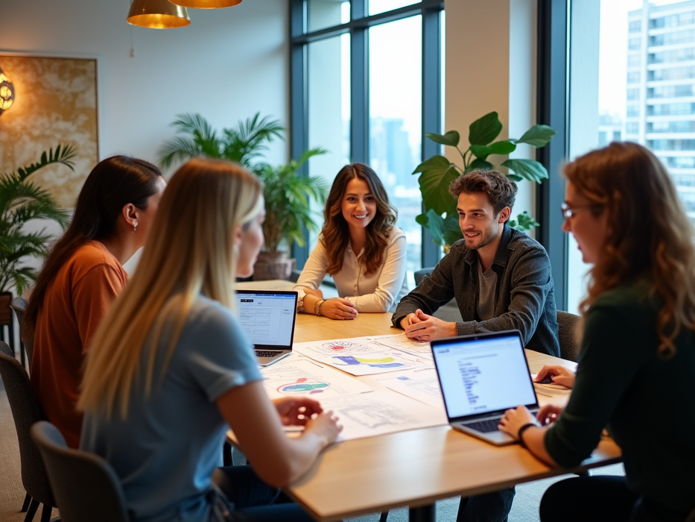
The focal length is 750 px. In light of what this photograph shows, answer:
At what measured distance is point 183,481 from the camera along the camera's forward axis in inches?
57.3

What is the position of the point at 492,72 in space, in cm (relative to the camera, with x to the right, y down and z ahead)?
(95, -123, 490)

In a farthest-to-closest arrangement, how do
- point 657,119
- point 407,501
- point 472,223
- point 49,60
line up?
point 49,60
point 657,119
point 472,223
point 407,501

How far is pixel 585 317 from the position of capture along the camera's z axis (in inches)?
58.1

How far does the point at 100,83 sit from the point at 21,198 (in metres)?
1.26

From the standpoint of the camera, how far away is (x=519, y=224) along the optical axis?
4.56 meters

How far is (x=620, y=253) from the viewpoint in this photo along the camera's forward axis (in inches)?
56.9

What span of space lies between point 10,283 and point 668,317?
543cm

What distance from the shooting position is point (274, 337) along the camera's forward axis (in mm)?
2609

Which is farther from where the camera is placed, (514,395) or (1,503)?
(1,503)

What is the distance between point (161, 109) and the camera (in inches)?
283

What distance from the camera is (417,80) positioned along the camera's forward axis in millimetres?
6232

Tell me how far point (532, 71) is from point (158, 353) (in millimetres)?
4054

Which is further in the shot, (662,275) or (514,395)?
(514,395)

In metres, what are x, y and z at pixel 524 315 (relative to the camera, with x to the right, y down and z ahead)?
(0.62, 0.19, 2.64)

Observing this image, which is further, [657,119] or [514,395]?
[657,119]

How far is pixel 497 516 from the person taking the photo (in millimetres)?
2476

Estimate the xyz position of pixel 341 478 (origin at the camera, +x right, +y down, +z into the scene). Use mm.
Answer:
(-12, 422, 1465)

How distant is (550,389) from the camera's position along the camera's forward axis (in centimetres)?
208

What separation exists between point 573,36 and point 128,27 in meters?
4.13

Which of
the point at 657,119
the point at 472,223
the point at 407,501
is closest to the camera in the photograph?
the point at 407,501

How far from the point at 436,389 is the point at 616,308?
31.1 inches

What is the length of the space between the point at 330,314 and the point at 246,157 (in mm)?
4247
